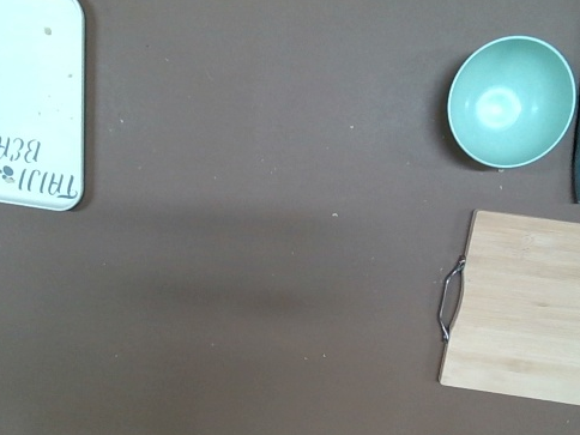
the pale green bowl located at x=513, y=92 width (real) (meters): 0.13
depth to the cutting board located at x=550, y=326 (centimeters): 59
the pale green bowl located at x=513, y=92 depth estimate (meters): 0.52
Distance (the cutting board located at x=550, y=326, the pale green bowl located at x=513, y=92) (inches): 12
